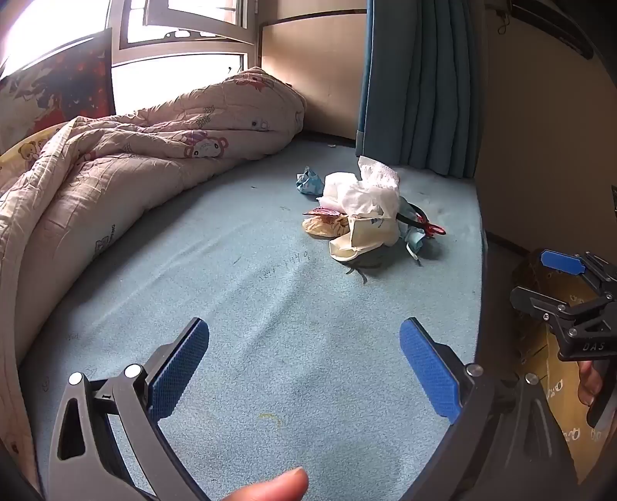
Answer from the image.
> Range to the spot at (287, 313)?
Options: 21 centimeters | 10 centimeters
21 centimeters
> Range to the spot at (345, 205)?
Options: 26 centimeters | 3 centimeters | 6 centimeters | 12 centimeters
26 centimeters
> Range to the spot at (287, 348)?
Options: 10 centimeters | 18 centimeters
18 centimeters
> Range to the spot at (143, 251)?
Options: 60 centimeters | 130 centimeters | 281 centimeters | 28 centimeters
28 centimeters
